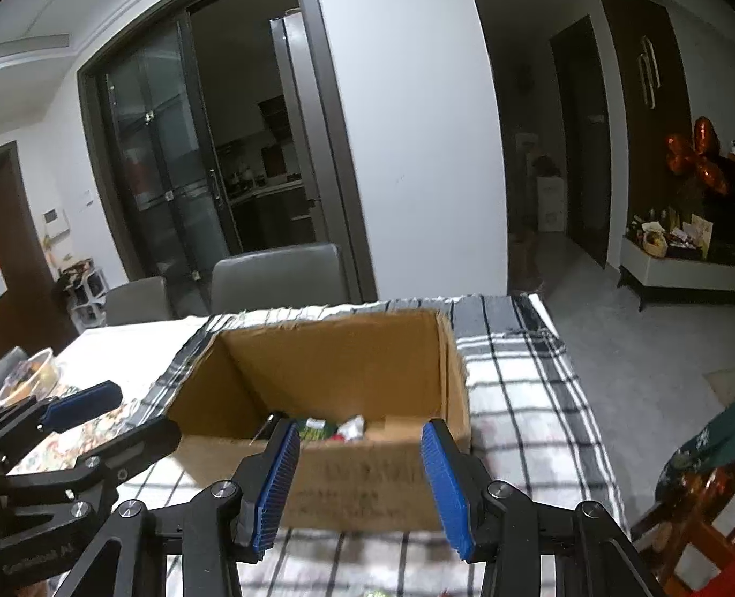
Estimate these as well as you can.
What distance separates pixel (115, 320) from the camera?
34.8 in
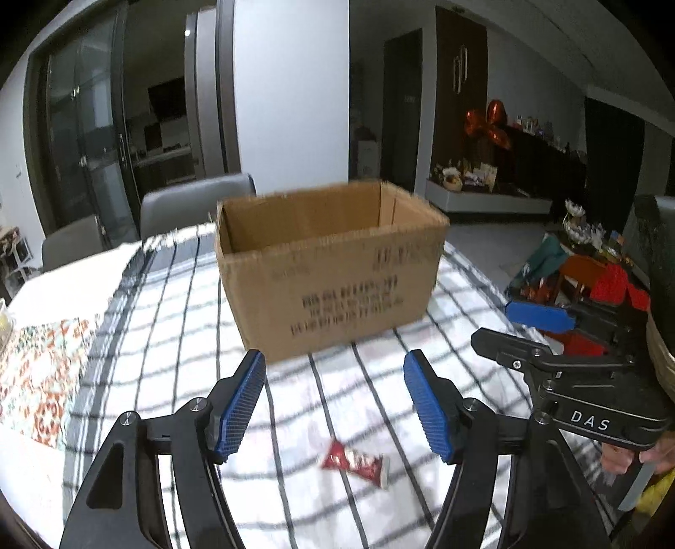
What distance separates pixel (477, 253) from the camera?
76.1 in
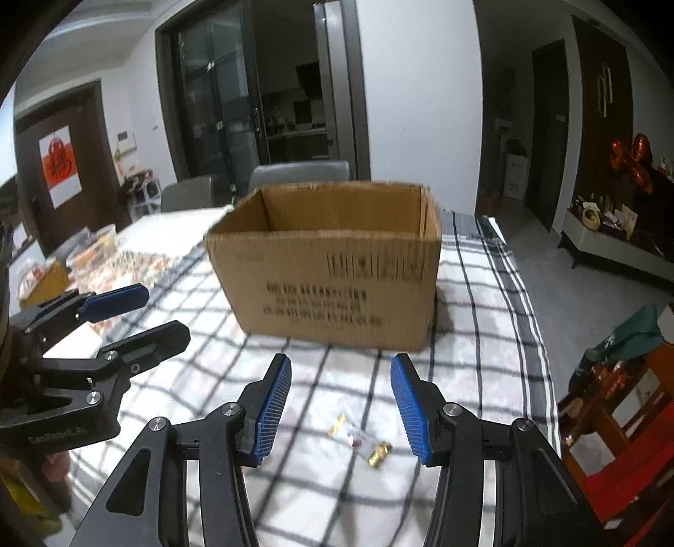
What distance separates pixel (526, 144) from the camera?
89.2 in
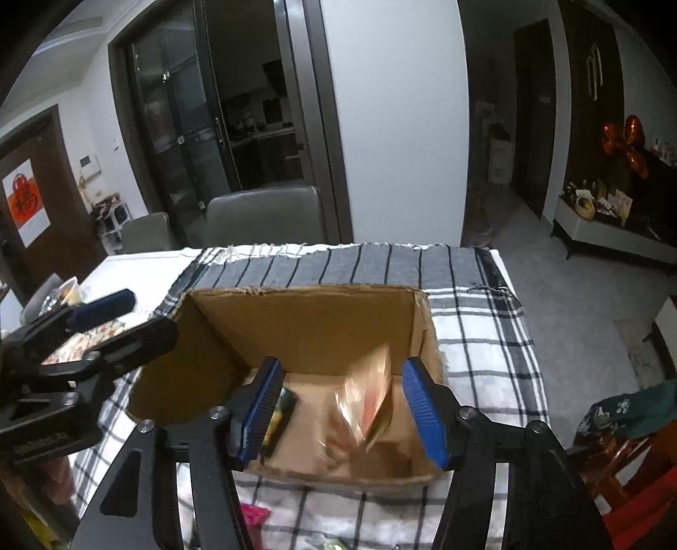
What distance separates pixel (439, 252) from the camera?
19.3 in
